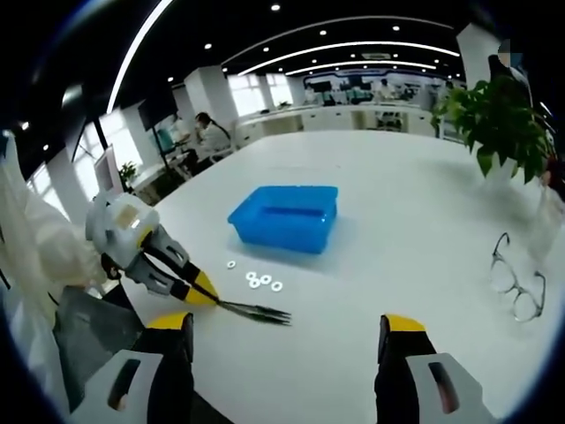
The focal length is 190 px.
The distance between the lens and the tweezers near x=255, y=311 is 22.2 cm.
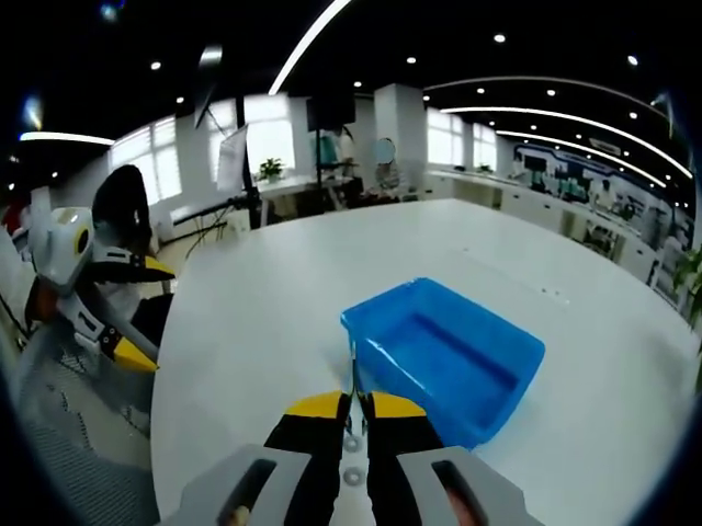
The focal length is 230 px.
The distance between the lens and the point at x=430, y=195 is 321.4 cm.
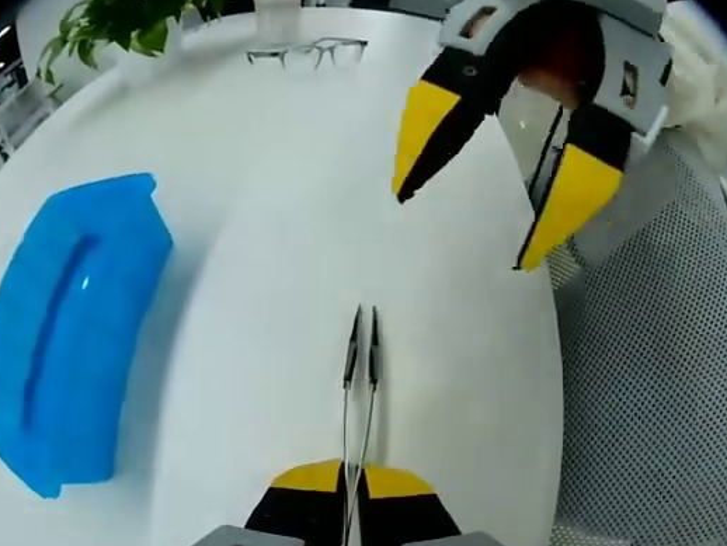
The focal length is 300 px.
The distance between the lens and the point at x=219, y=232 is 17.3 cm.
